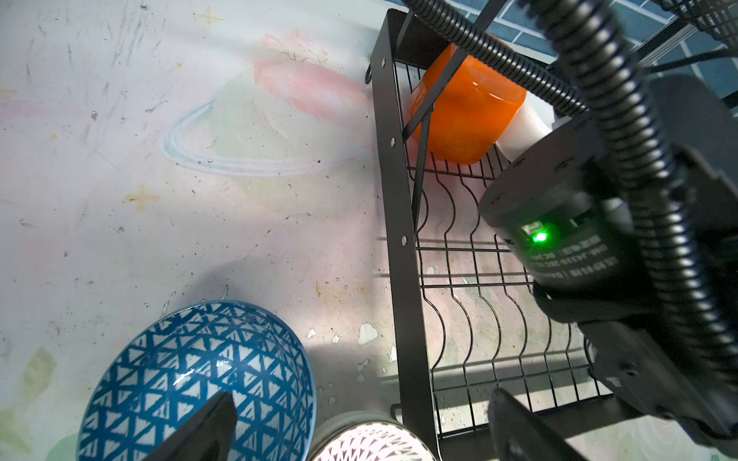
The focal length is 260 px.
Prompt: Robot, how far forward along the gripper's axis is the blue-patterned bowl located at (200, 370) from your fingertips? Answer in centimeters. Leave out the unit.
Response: 6.5

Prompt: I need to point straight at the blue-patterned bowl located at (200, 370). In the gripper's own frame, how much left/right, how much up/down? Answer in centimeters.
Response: left by 11.4 / down by 6.8

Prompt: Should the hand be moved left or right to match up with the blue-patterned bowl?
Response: left

